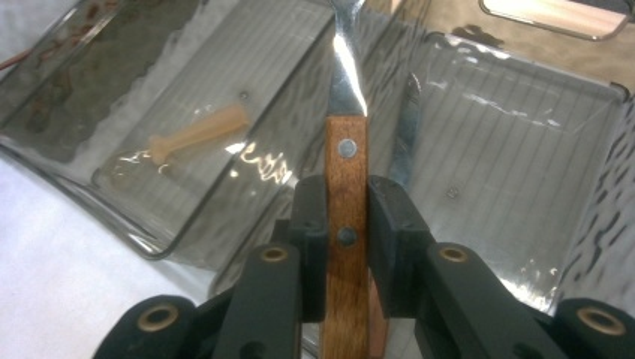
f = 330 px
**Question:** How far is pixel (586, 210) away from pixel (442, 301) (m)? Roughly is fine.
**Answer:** 0.20

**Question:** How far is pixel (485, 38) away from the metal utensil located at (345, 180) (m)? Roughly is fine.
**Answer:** 0.24

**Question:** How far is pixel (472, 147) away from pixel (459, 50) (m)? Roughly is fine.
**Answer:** 0.09

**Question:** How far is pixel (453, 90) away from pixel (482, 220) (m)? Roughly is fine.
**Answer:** 0.10

